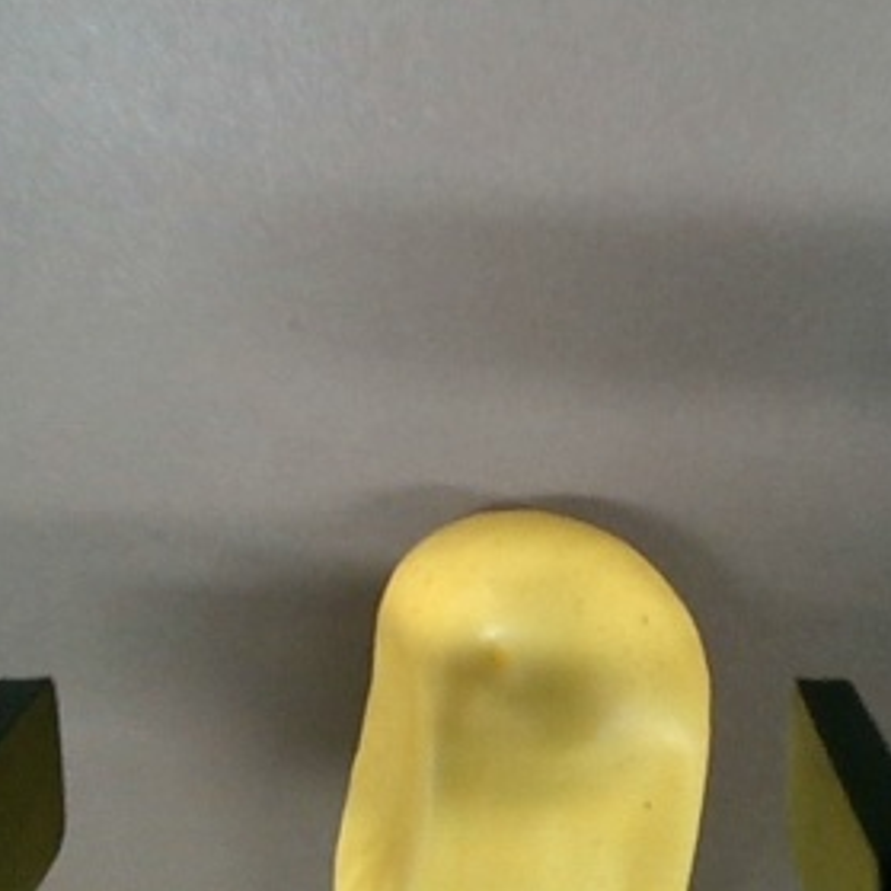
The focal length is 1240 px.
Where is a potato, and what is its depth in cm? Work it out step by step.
Position in the image: (522, 777)
Edge pixels: (353, 761), (700, 819)
Span in the image = sqrt((700 - 353)^2 + (819 - 761)^2) = 352 px
Actual span: about 5.1 cm
Distance = focal length * actual span / span in the image = 1240 * 5.1 / 352 = 18.0 cm
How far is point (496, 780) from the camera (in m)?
0.168
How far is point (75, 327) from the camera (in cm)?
20.4
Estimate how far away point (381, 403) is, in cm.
20.5
